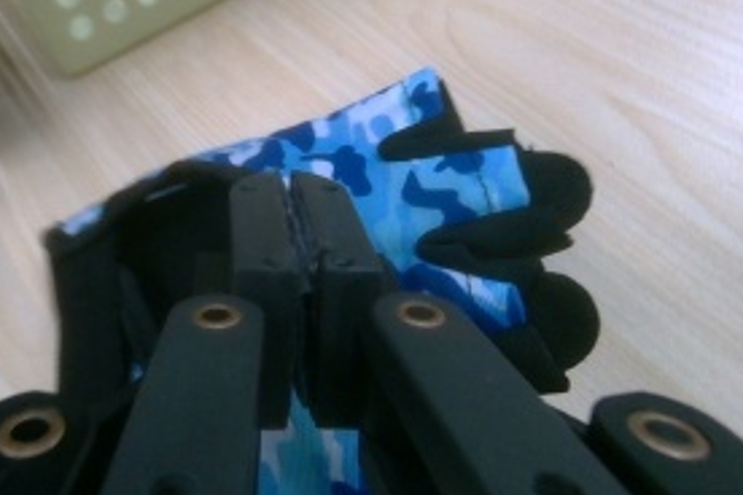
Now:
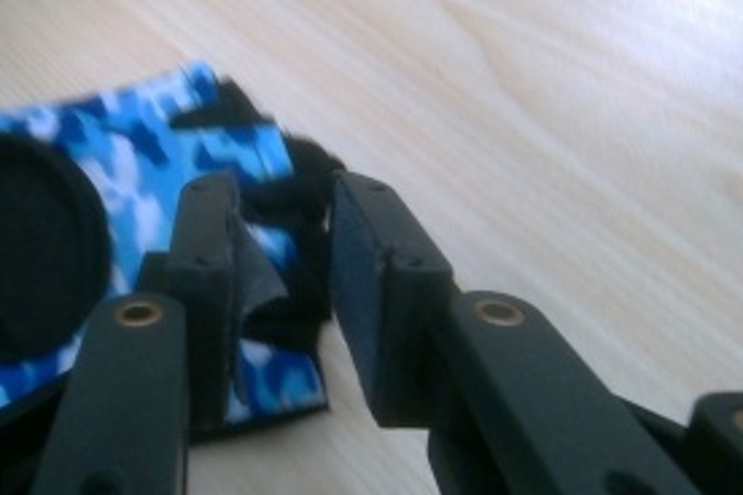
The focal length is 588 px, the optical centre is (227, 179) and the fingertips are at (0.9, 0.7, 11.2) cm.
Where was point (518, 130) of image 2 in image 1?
[695, 224]
